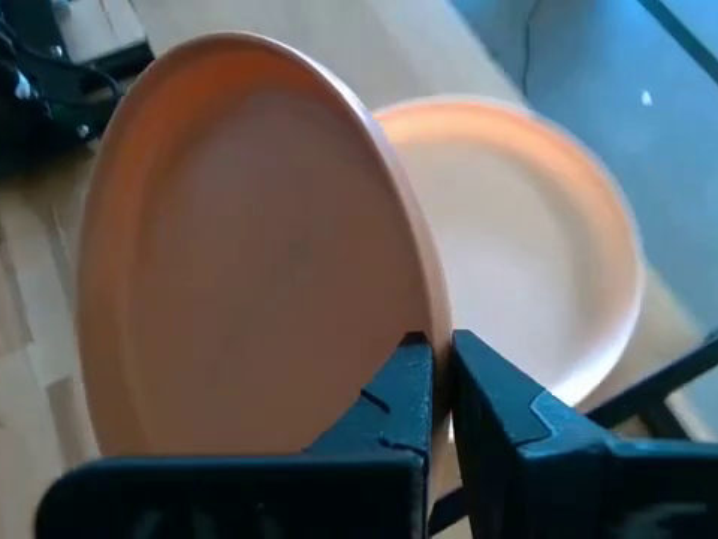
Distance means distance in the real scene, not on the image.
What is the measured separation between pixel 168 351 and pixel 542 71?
66.13 inches

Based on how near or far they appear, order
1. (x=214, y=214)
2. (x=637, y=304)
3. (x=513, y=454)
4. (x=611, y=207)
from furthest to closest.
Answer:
(x=611, y=207)
(x=637, y=304)
(x=214, y=214)
(x=513, y=454)

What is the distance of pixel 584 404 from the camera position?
0.729 feet

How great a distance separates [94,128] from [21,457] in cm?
29.0

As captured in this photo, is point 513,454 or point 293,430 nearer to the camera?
point 513,454

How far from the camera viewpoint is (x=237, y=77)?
172 mm

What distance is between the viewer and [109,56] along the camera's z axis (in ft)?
1.647

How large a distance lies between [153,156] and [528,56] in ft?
5.525

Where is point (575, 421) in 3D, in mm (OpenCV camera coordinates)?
(30, 21, 64)

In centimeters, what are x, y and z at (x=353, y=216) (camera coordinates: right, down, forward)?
(-0.1, -1.5, 14.0)

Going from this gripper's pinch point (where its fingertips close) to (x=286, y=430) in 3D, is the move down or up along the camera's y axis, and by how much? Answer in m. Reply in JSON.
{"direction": "down", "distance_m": 0.033}

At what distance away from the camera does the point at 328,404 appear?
14.7 cm

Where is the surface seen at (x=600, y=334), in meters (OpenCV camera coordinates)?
(0.120, 0.032, 0.232)

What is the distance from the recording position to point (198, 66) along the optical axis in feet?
0.573

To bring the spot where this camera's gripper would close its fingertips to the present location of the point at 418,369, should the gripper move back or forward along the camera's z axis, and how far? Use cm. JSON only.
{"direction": "back", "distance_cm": 2.4}

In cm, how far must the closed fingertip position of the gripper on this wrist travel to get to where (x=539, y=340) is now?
15.3

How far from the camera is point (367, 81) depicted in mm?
312

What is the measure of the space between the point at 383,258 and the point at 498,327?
0.136 m

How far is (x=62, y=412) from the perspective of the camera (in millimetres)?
395

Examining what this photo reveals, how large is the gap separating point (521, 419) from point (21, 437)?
1.453ft

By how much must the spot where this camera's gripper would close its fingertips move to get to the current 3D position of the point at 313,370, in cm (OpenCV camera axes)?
(-3.2, 1.3, 4.5)

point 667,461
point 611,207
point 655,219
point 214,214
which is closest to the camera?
point 667,461

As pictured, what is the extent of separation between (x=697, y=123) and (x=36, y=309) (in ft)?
5.821

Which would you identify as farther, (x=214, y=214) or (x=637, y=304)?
(x=637, y=304)

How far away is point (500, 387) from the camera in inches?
2.98

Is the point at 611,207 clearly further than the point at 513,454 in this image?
Yes

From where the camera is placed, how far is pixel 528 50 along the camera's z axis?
5.282ft
